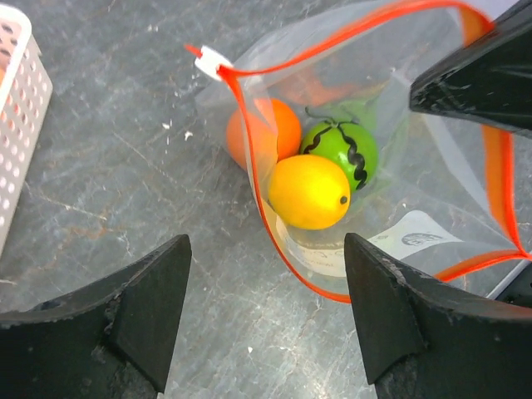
The yellow lemon seen at column 309, row 193: left or right of the hand? right
fingertips to the green round fruit seen at column 344, row 141, forward component along the gripper's axis only in centimetres? 16.0 cm
Identify whether the green round fruit seen at column 344, row 141 is left or right of the gripper in the image. right
Quick check: fingertips to the yellow lemon seen at column 309, row 193, along the approach axis, how far in centimetres? 9.7 cm
